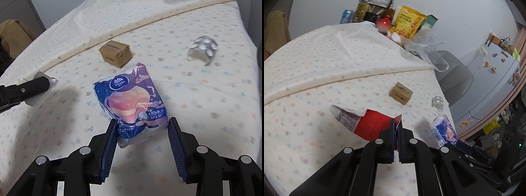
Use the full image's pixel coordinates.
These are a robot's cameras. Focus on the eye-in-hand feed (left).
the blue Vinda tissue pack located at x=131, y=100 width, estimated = 5 cm
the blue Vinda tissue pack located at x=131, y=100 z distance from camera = 13 cm
